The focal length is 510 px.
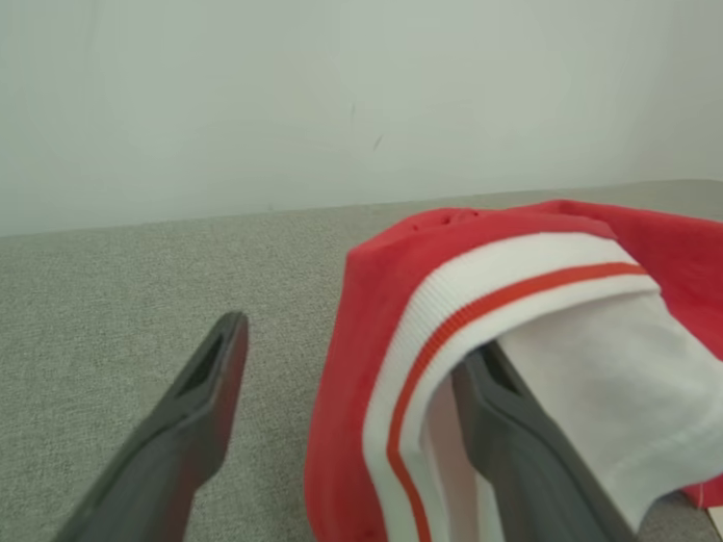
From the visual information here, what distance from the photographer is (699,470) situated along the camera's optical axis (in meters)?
0.121

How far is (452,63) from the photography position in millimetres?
552

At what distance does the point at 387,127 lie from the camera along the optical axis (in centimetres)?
55.7

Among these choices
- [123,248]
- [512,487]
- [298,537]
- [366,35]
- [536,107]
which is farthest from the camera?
[536,107]

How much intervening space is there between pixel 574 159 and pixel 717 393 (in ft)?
2.103

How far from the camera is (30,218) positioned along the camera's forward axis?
443mm

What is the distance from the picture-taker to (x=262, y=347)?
0.780ft

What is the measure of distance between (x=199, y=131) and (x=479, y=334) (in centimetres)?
43.7

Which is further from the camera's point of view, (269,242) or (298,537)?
(269,242)

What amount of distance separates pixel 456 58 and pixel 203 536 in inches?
20.60

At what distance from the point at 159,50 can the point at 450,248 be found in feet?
1.347

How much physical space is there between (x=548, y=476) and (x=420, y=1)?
0.525 meters

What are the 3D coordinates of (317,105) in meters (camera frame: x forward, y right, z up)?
(0.510, -0.044, 0.165)

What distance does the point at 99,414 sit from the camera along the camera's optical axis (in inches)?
7.60

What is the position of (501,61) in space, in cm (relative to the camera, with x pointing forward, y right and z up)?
(57.7, 15.7, 23.4)

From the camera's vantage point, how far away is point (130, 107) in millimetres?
435

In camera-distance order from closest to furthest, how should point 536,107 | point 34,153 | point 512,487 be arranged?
point 512,487
point 34,153
point 536,107

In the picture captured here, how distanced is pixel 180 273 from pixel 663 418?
24.2cm

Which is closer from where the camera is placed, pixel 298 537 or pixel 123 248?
pixel 298 537

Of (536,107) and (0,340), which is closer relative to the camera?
(0,340)

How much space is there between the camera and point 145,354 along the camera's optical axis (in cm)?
22.4

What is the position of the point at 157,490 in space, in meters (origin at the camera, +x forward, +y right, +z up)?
(0.068, -0.028, -0.030)

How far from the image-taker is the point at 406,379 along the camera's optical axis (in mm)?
102
